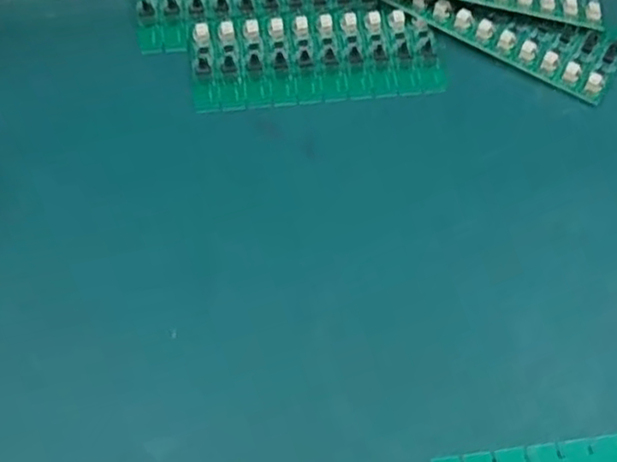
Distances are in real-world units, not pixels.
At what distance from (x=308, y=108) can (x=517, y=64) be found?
12.1cm

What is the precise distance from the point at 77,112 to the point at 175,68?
58mm

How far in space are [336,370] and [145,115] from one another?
186mm

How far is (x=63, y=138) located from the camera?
0.38 meters

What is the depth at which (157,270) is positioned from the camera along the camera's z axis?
0.33 meters

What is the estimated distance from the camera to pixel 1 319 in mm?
324

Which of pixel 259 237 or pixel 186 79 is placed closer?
pixel 259 237

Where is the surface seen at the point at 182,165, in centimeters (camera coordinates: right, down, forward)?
(-6.3, -3.1, 36.6)

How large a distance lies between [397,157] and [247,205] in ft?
0.27

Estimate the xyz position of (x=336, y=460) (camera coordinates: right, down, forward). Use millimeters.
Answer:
(12, 97, 267)

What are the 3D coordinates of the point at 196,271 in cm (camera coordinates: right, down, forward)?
(-5.2, 2.1, 32.7)

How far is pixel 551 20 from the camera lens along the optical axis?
0.39 m

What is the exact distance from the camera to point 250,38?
40.4 centimetres

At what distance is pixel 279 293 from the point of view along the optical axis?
0.31 meters

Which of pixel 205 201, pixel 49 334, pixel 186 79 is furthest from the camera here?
pixel 186 79

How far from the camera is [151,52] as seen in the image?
1.344ft

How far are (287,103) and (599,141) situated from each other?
0.563 ft

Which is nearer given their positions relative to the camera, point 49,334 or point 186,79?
point 49,334

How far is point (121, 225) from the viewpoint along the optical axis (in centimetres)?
34.6

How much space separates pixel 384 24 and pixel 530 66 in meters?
0.09

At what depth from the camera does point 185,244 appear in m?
0.34

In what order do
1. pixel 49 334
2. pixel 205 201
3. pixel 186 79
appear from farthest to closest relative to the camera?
pixel 186 79 → pixel 205 201 → pixel 49 334
